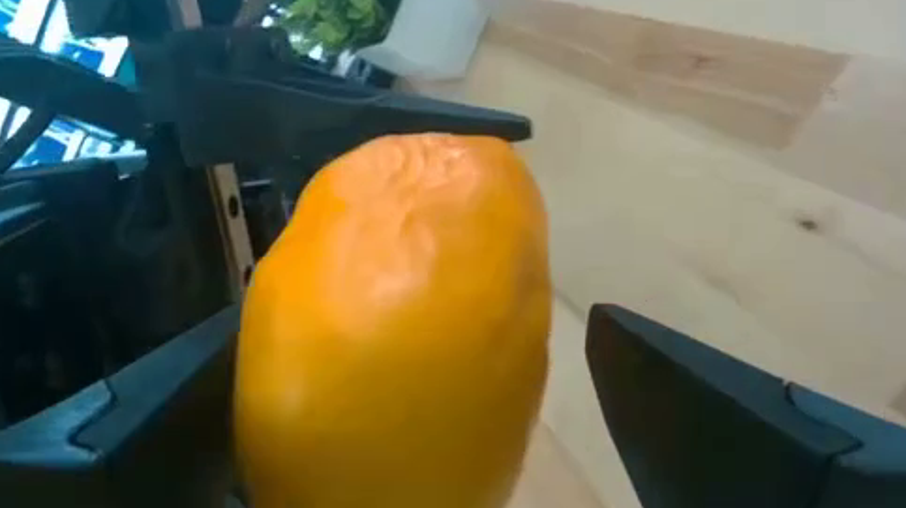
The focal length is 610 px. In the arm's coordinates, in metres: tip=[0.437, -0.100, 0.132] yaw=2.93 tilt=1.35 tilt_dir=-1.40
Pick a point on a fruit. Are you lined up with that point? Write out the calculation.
Fruit: pixel (398, 304)
Where the gripper would land, going straight down: (863, 489)
Error right in the picture ≈ 0.023 m, after correcting for the viewing angle (in raw pixels, the point is left of the landing spot)
Error up in the picture ≈ -0.018 m, after correcting for the viewing angle (in raw pixels, the point is above the landing spot)
Picture right, in the arm's axes = (cos(yaw), sin(yaw)) = (cos(2.93), sin(2.93)) = (-0.978, 0.210)
Picture up, in the arm's axes = (-sin(yaw), cos(yaw)) = (-0.210, -0.978)
Move = error right · picture right + error up · picture up = 0.023 · (-0.978, 0.210) + (-0.018) · (-0.210, -0.978) = (-0.019, 0.022) m
Target = tip + move = (0.437, -0.100) + (-0.019, 0.022) = (0.418, -0.078) m
Length of the move = √((-0.019)² + 0.022²) = 0.029 m
Lined up (within 0.02 m)? 0.029 ≥ 0.02, so no
